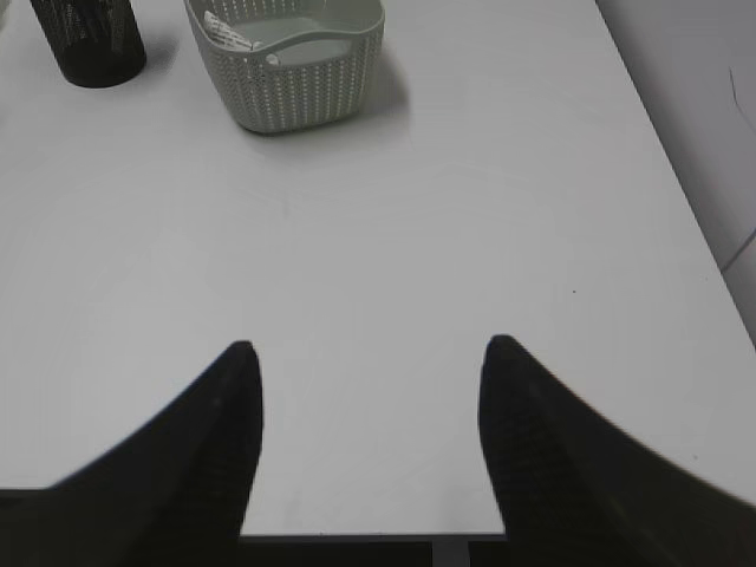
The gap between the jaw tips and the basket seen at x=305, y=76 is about 37.0 cm.
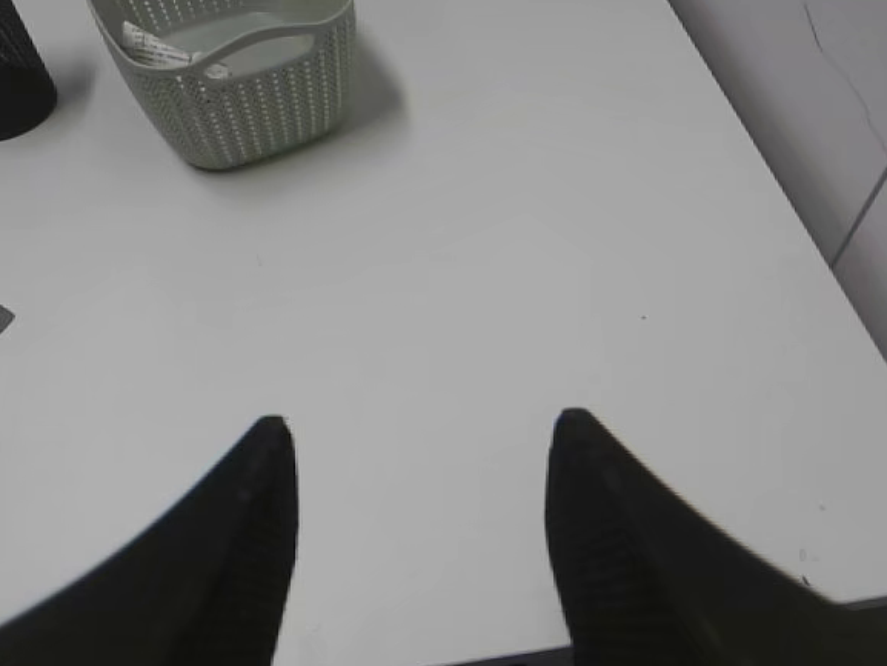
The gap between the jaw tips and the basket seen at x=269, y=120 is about 39.4 cm.
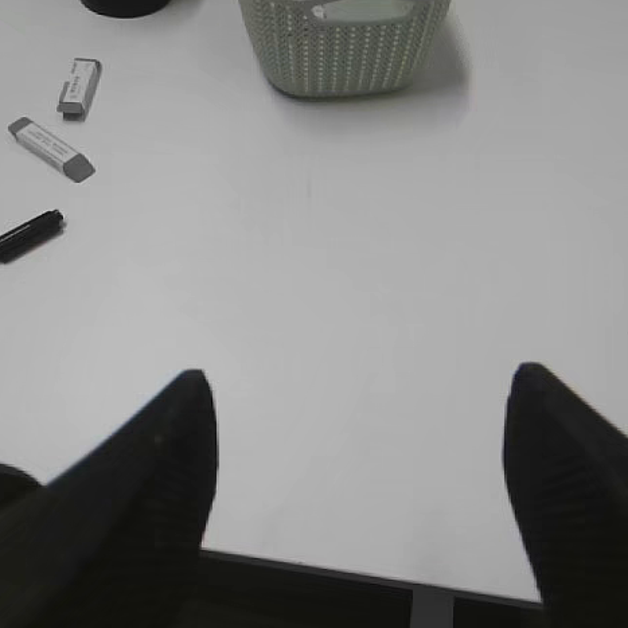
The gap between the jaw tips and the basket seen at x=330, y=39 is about 37.1 cm.
